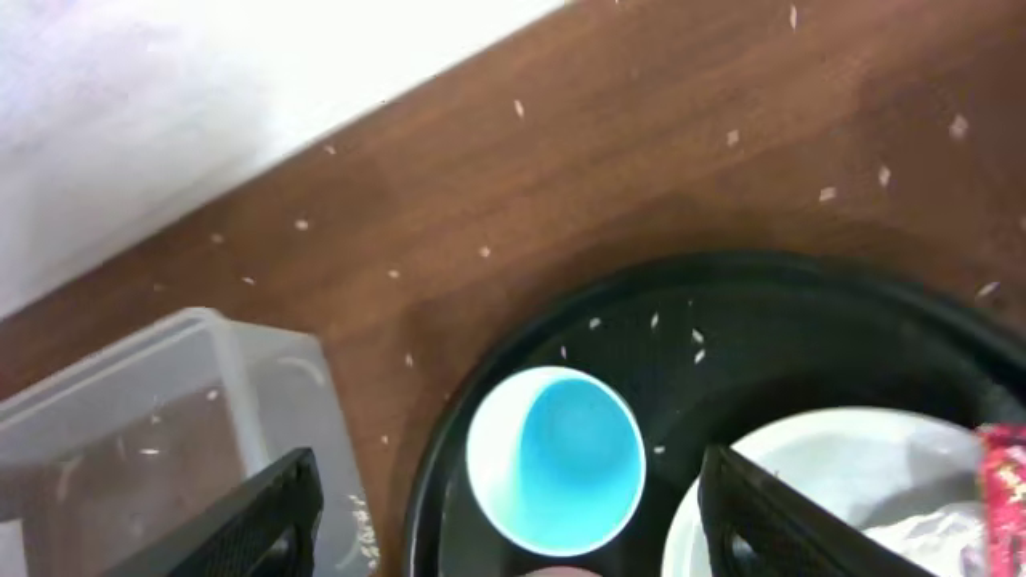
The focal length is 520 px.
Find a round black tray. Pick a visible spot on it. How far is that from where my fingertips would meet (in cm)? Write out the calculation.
Where the fingertips would meet: at (509, 474), depth ~ 9.5 cm
Round black tray: at (828, 335), depth ~ 26.7 cm
Forward = object depth - fingertip depth = 26.7 - 9.5 = 17.2 cm
Right of the fingertips ~ 16.3 cm
Down from the fingertips ~ -1.0 cm
Total distance = sqrt(forward**2 + right**2 + down**2) = sqrt(17.2**2 + 16.3**2 + (-1.0)**2) = 23.7 cm
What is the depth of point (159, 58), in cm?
28.2
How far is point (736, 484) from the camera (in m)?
0.08
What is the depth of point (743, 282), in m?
0.28
